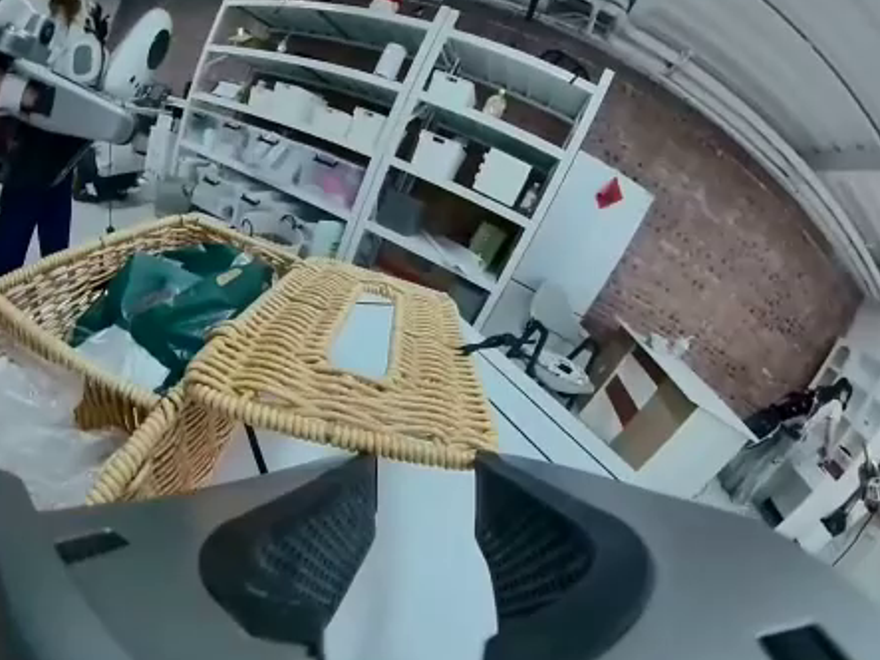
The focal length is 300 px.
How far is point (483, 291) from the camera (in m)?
2.344
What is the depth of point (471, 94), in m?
1.561
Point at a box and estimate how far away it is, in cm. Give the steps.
Location: (501, 175)
Endpoints: (479, 165), (524, 188)
Apparent size = √((524 − 479)² + (188 − 165)²) = 51 px
Physical size ≈ 27.9 cm
Distance = focal length × physical size / apparent size = 300 × 27.9 / 51 = 164.1 cm
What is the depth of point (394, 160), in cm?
168.7
